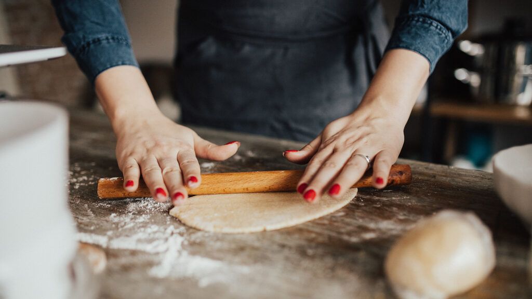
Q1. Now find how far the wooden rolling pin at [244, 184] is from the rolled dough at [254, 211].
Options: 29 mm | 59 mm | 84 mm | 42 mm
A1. 59 mm

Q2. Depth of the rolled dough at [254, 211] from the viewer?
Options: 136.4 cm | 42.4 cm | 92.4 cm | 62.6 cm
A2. 62.6 cm

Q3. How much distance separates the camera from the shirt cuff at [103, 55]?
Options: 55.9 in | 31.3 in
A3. 31.3 in

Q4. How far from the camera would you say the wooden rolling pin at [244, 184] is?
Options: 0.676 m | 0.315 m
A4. 0.676 m

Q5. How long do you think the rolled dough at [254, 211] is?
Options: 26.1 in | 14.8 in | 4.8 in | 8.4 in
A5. 8.4 in

